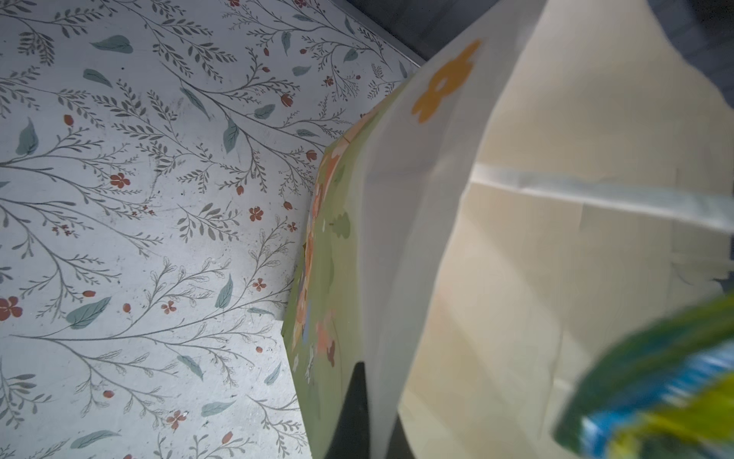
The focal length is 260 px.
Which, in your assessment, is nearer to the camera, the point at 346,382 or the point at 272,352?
the point at 346,382

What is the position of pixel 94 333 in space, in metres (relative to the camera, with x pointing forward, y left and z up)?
(0.236, 0.251, -0.089)

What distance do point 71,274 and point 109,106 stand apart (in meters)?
0.157

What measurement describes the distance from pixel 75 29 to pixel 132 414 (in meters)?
0.353

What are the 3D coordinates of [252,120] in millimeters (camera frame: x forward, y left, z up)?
(322, 144, 128)

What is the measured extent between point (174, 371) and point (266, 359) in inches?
3.46

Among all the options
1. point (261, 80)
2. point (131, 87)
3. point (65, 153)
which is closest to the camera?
point (65, 153)

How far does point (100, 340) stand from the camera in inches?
9.35

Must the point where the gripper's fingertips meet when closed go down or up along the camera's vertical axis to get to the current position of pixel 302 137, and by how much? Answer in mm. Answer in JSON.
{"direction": "up", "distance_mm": 169}

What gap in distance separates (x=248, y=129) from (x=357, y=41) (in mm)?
229

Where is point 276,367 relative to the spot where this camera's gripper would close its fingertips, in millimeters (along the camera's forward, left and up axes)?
(210, 107, -100)

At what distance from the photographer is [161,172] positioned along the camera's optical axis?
273 millimetres

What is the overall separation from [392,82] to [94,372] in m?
0.500

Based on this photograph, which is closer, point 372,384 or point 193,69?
point 372,384

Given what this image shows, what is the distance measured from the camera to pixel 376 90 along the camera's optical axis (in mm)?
416

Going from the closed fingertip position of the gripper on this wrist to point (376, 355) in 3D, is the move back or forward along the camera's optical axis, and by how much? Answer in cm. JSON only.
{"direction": "back", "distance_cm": 2.1}

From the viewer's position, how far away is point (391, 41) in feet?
1.480

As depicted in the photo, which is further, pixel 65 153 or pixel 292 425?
pixel 292 425

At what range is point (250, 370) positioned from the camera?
29.2 cm

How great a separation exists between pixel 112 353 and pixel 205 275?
0.097 metres

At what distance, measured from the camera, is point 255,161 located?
318 mm

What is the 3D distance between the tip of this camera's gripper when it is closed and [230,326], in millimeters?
250

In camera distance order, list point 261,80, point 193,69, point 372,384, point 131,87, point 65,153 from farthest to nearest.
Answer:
point 261,80
point 193,69
point 131,87
point 65,153
point 372,384

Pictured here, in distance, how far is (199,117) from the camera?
295 mm

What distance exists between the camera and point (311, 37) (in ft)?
1.220

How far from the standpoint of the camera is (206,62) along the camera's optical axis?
0.304 meters

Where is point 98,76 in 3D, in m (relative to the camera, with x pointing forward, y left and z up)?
(0.257, 0.269, 0.144)
